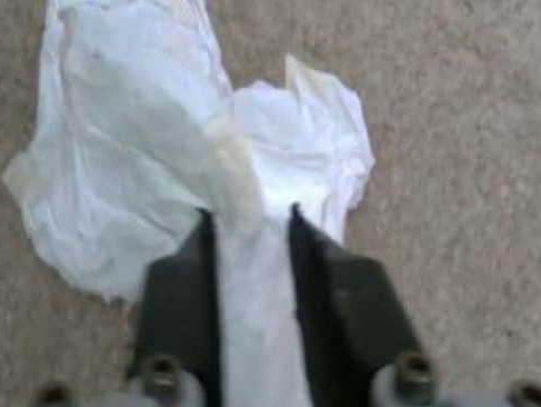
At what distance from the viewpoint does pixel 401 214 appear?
0.152m

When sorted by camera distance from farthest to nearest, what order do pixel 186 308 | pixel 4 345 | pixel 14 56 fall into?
pixel 14 56
pixel 4 345
pixel 186 308

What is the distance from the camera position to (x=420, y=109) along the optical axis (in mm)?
162

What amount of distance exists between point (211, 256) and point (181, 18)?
0.053 meters

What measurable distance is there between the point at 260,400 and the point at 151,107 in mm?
57

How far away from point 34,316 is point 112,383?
0.92 inches

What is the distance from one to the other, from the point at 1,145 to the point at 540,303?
14.8 cm

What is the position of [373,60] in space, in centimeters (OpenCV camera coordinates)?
(2.9, -3.1, 16.4)

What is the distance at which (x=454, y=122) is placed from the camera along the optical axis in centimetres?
16.2

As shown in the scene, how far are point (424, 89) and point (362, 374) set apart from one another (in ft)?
0.314

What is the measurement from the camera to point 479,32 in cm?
17.3

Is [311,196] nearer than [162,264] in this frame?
No

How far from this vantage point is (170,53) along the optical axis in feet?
0.431

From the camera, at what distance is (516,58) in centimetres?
17.2

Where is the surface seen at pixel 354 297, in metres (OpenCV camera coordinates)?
(0.015, 0.013, 0.098)

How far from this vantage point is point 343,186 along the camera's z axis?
146mm

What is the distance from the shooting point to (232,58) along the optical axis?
15.8 cm

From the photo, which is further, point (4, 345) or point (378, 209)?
point (378, 209)

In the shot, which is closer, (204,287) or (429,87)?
(204,287)

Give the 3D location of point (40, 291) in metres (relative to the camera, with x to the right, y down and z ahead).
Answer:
(-0.058, 0.017, 0.130)

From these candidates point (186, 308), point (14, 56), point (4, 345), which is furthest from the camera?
point (14, 56)

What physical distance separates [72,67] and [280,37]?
0.205 feet

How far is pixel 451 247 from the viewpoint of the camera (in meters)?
0.151
